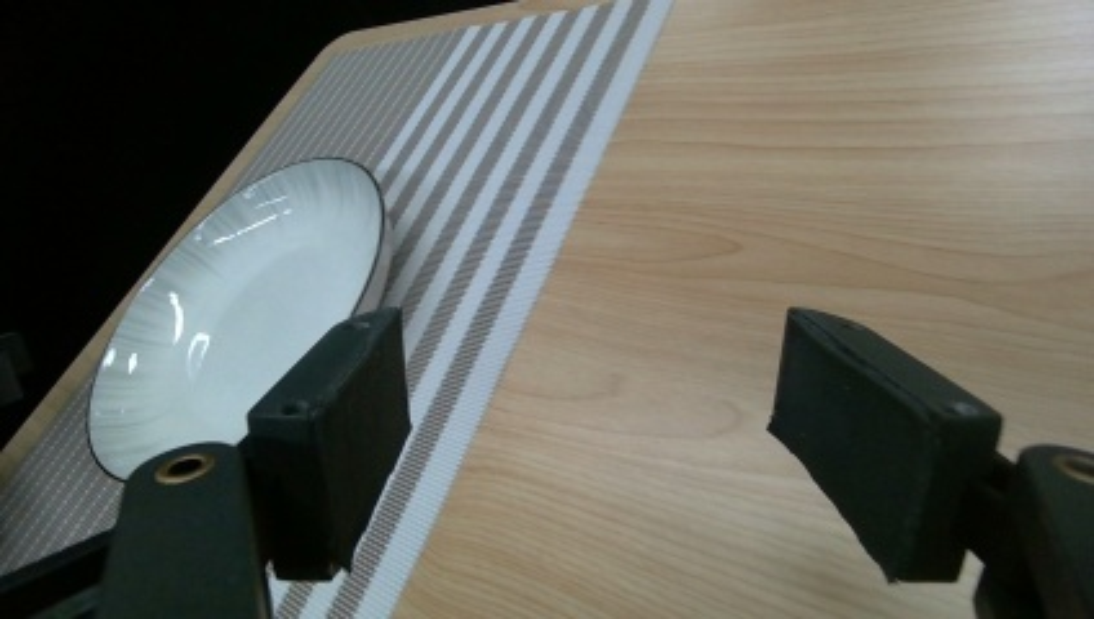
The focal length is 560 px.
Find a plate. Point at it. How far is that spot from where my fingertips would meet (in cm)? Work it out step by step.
Where the fingertips would meet: pixel (589, 352), depth ≈ 11.2 cm
Plate: pixel (272, 272), depth ≈ 32.0 cm
Ahead = object depth − fingertip depth = 32.0 − 11.2 = 20.8 cm
Right of the fingertips ≈ -16.5 cm
Down from the fingertips ≈ -3.1 cm
Distance = √(ahead² + right² + down²) = √(20.8² + (-16.5)² + (-3.1)²) = 26.7 cm
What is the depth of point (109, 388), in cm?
28.7
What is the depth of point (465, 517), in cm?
19.2
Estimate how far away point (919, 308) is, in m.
0.166
